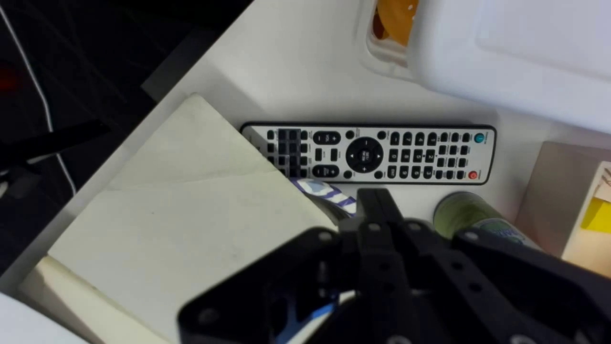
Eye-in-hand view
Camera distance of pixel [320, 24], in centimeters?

26.1 cm

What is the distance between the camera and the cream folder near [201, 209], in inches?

10.6 in

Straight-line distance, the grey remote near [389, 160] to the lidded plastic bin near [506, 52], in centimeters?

13.0 cm

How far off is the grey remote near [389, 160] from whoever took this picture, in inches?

11.0 in

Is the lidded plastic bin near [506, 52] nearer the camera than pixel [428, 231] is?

nope

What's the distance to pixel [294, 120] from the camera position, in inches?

11.1 in

